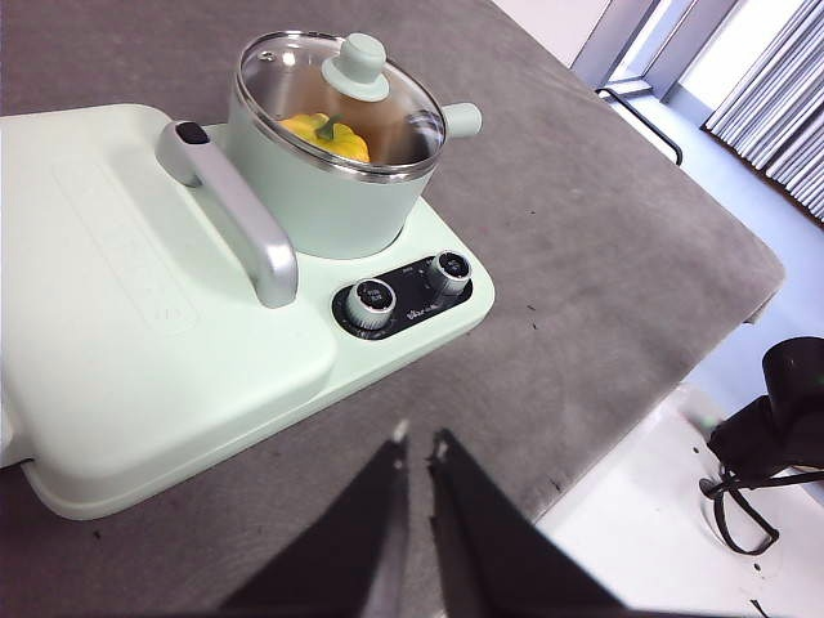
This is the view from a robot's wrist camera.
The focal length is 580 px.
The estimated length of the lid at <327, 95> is 15.2 cm.
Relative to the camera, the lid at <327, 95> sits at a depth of 41.1 cm.
